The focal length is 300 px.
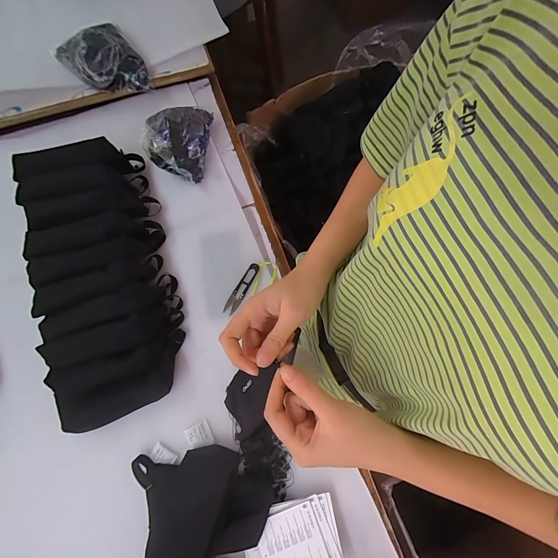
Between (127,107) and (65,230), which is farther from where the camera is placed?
(127,107)

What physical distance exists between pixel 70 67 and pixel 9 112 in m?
0.149

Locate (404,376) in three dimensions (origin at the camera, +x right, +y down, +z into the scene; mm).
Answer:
(109, 85, 257)

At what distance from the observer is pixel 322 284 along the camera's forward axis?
0.299m

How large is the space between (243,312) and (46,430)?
0.472 m

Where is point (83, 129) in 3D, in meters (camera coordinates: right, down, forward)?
(-0.413, -0.315, 0.624)

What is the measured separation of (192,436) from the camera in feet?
1.579

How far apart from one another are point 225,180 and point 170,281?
0.778ft

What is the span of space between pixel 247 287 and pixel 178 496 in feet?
1.101

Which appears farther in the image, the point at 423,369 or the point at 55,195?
the point at 55,195

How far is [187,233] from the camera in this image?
57.3cm

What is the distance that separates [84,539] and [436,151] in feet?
2.252

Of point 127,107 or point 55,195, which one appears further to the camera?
point 127,107

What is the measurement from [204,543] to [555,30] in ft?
1.997

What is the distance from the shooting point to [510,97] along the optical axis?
6.51 inches

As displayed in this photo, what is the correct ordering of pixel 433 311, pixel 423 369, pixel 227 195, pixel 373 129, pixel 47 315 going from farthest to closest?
pixel 227 195
pixel 47 315
pixel 373 129
pixel 423 369
pixel 433 311

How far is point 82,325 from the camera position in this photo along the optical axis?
456mm

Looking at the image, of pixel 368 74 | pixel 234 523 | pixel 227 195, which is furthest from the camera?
pixel 368 74

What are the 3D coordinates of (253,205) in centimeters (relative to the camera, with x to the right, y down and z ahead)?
(-5.3, -15.0, 60.1)

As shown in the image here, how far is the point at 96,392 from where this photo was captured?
1.506ft

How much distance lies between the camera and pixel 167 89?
642mm

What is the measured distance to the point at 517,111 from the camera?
0.162 metres

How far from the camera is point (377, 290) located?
0.255 meters
